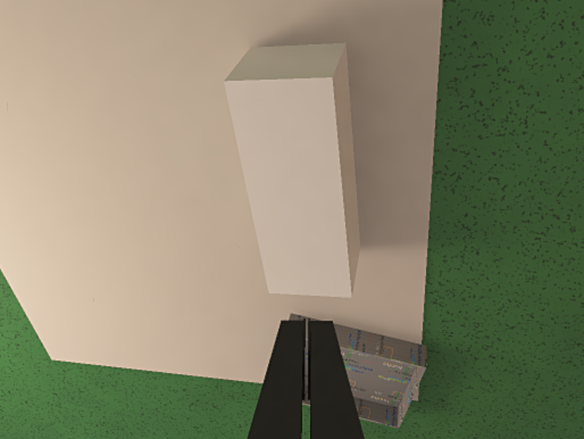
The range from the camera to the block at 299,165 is 0.318 meters.
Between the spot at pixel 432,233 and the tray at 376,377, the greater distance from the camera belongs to the tray at 376,377.
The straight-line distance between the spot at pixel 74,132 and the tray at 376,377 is 0.338 meters.
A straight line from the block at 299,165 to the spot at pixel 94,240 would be 0.243 meters long.
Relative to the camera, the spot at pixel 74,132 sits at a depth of 0.409 meters.
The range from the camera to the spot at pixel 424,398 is 0.514 meters.
